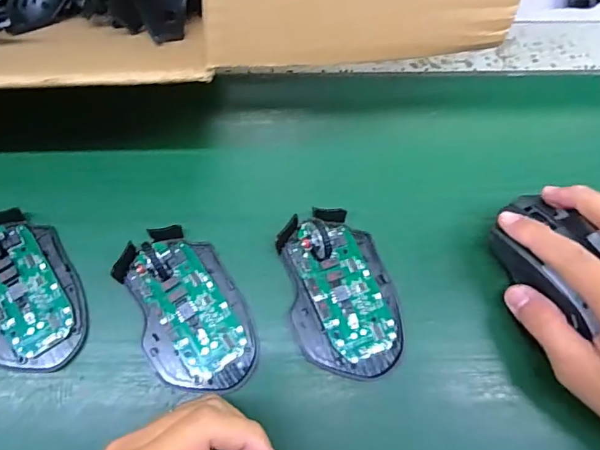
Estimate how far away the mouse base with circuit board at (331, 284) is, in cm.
32.1
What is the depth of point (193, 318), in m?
0.30
